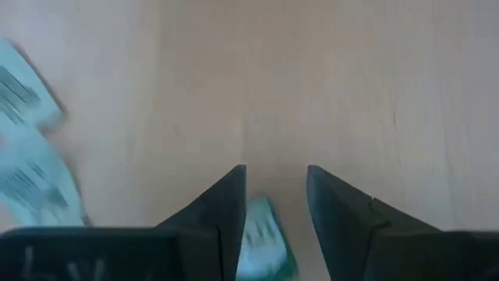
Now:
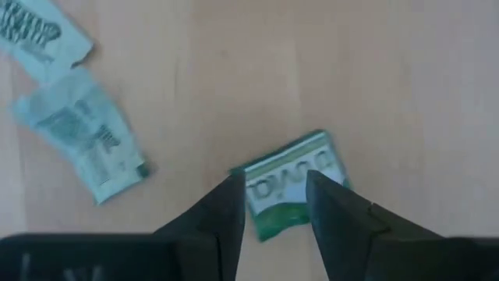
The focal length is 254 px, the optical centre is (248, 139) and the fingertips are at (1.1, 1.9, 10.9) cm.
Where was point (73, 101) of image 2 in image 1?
[28, 162]
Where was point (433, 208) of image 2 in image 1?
out of view
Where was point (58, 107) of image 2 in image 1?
[14, 164]
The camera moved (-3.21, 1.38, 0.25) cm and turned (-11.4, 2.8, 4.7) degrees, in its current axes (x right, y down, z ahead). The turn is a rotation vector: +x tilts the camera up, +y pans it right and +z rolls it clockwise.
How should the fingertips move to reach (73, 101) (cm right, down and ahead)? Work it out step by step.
In image 1: (28, 162)
Lens distortion: small
Without the rotation = (28, 162) rotated by (11.4, -2.8, -4.7) degrees = (7, 130)
Disparity in x = 7 - 73 = -66 px
Pixels from centre = 7 - 248 = -241 px
Depth = (focal length * move right - pixels from centre * move ahead) / disparity = (254 * (-3.21) - (-241) * 0.25) / (-66) = (-815.34 - (-60.25)) / (-66) = -755.09 / (-66) = 11.4 cm
Right of the camera = (x - centre x) * depth / focal length = (73 - 248) * 11.4 / 254 = -7.9 cm
Down from the camera = (y - centre y) * depth / focal length = (101 - 139) * 11.4 / 254 = -1.7 cm
Offset = (right, down, depth) - fingertips = (-7.9, -1.7, 11.4) - (1.1, 1.9, 10.9) = (-9.0, -3.6, 0.5) cm
Between the fingers? no
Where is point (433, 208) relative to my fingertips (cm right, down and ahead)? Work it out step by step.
In image 1: out of view, so can't triangulate
Depth ≈ 12.0 cm
Right of the camera ≈ 8.9 cm
Down from the camera ≈ 3.3 cm
Offset = (right, down, depth) - fingertips = (8.9, 3.3, 12.0) - (1.1, 1.9, 10.9) = (7.8, 1.4, 1.1) cm
Between the fingers? no
